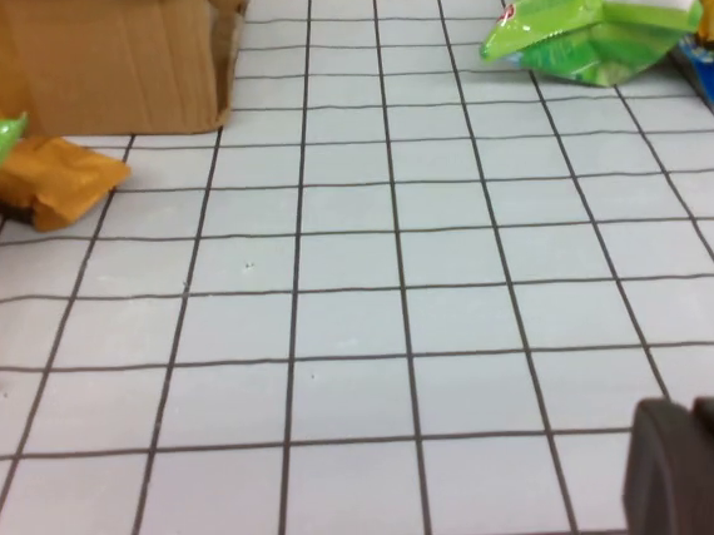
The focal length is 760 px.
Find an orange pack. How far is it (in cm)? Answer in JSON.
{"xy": [54, 179], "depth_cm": 37.3}
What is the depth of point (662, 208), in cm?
40.1
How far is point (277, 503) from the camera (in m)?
0.274
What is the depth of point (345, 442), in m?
0.293
